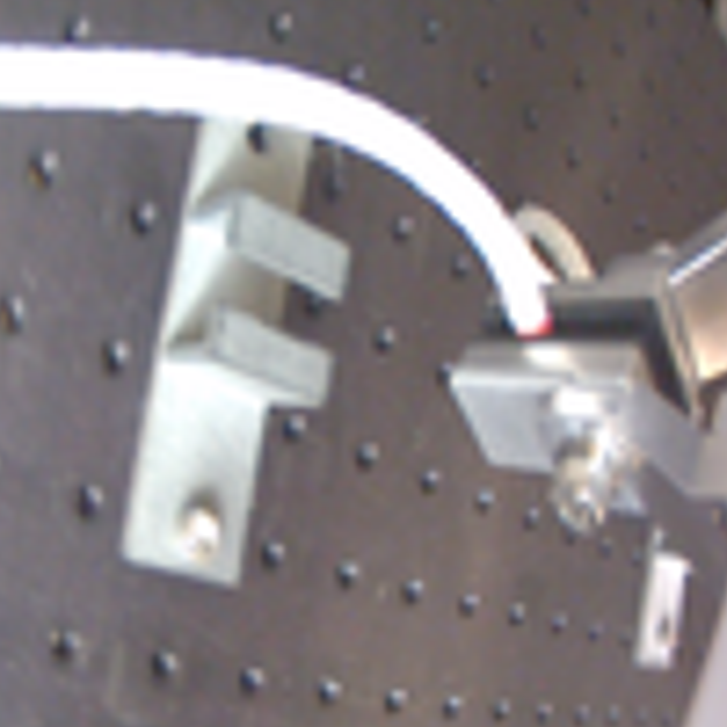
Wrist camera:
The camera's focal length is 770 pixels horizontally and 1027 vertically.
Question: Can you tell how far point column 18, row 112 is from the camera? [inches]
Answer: Approximately 5.8 in.

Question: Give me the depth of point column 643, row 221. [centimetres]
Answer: Approximately 29.8 cm.

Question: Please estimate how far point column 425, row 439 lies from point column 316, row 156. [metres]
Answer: Approximately 0.068 m.

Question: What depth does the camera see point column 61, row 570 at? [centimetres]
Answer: Approximately 15.3 cm.

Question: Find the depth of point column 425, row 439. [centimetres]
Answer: Approximately 22.0 cm.

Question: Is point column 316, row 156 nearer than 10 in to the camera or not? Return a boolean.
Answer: True

